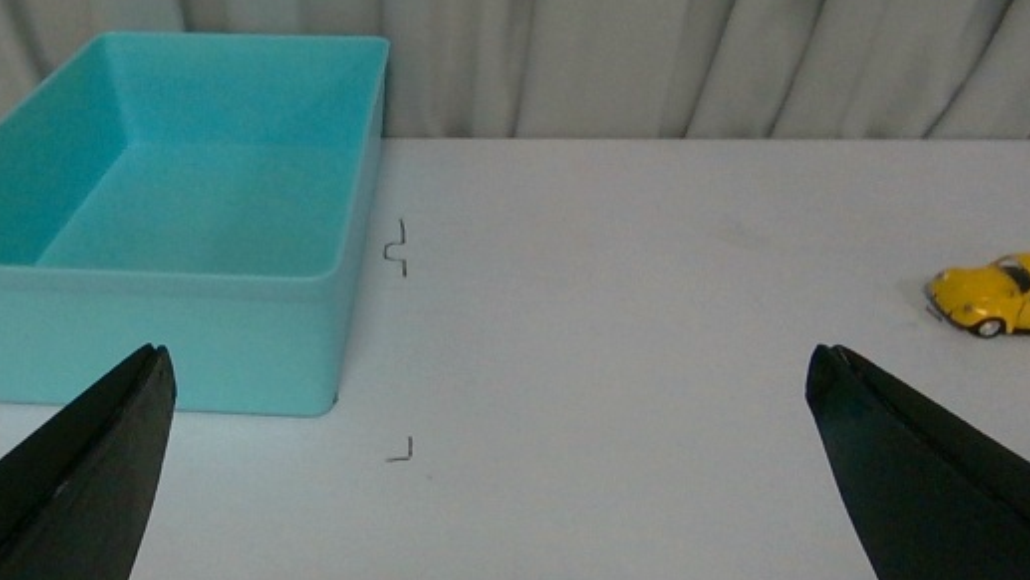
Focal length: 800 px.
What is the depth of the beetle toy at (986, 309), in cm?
48.0
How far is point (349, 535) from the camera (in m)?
0.370
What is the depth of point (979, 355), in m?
0.481
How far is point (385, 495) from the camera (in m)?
0.389
